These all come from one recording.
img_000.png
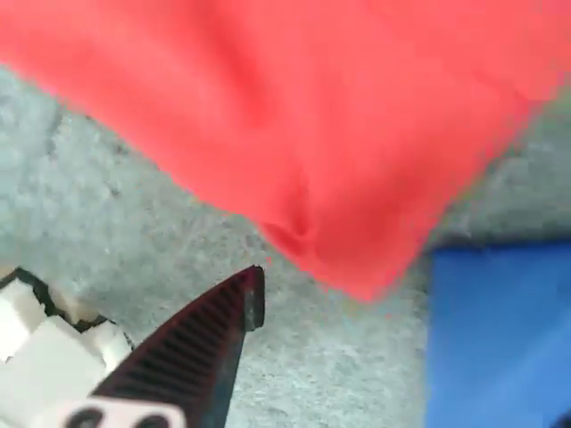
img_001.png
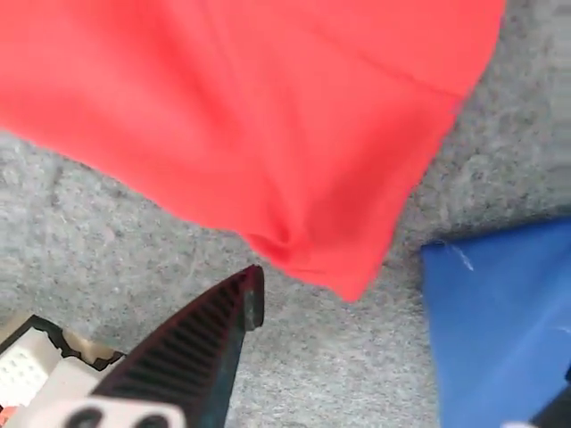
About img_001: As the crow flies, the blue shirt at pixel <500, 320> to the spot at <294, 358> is 11 centimetres.
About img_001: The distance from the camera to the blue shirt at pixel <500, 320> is 17 centimetres.
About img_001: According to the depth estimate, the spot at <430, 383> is 23 centimetres from the camera.
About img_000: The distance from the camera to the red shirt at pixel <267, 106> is 15 centimetres.
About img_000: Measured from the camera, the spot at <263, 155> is 16 centimetres away.
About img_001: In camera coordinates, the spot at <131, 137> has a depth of 16 centimetres.
